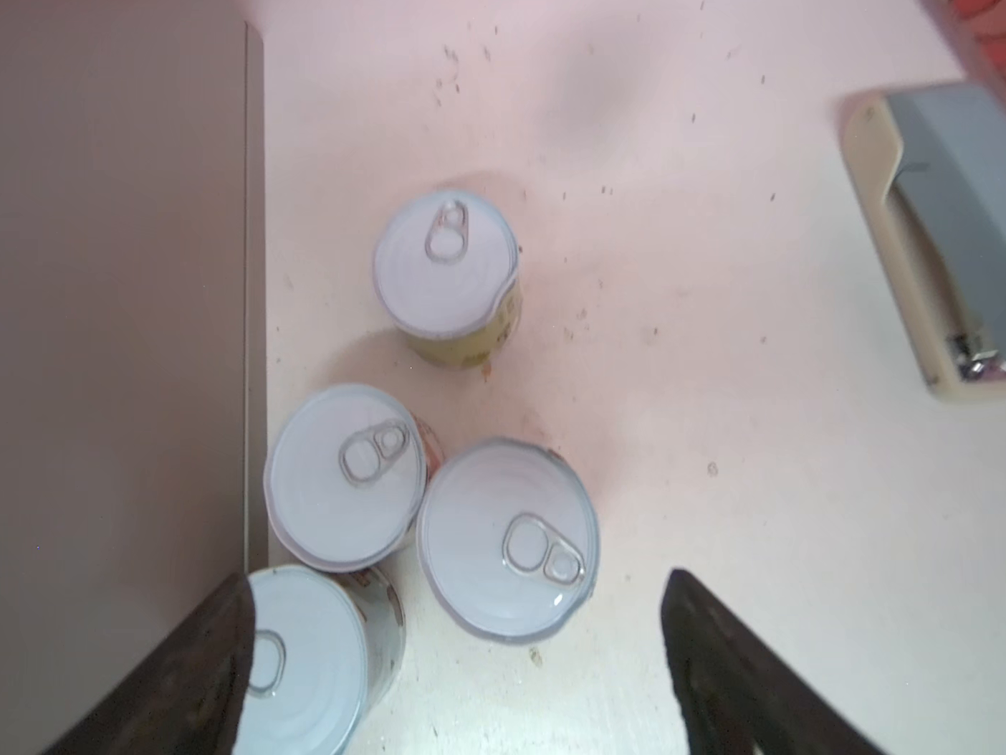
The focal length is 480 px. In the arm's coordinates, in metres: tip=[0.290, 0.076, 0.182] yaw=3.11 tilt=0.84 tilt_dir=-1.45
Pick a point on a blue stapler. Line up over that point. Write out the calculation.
Blue stapler: pixel (996, 230)
Spot straight below the gripper: (493, 555)
Error right in the image ≈ 0.221 m
Error up in the image ≈ 0.119 m
Image right, in the arm's axes = (cos(yaw), sin(yaw)) = (cos(3.11), sin(3.11)) = (-1.000, 0.032)
Image up, in the arm's axes = (-sin(yaw), cos(yaw)) = (-0.032, -1.000)
Move = error right × image right + error up × image up = 0.221 × (-1.000, 0.032) + 0.119 × (-0.032, -1.000) = (-0.225, -0.112) m
Target = tip + move = (0.290, 0.076) + (-0.225, -0.112) = (0.065, -0.036) m
Length of the move = √((-0.225)² + (-0.112)²) = 0.251 m
Lined up to begin with (within 0.02 m)? 0.251 ≥ 0.02, so no
